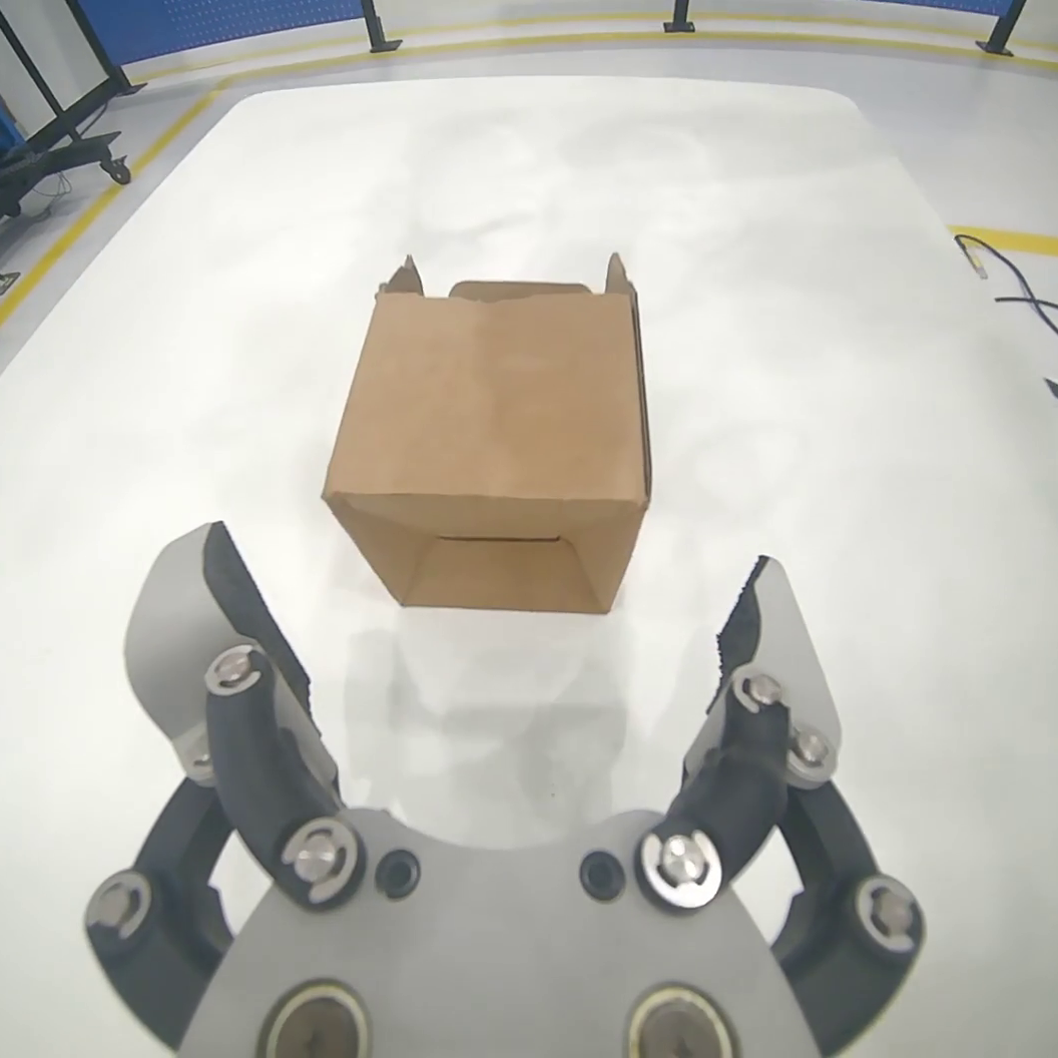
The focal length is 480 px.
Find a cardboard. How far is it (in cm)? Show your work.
Position in the image: (488, 475)
Opposite edges: (338, 434), (648, 434)
Apparent span = 648 − 338 = 310 px
True span ≈ 7.9 cm
Distance from the camera = focal length × true span ÷ apparent span = 480 × 7.9 ÷ 310 = 12.2 cm
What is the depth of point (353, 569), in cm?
19.7
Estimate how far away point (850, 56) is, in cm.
187.6
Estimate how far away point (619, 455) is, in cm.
11.1
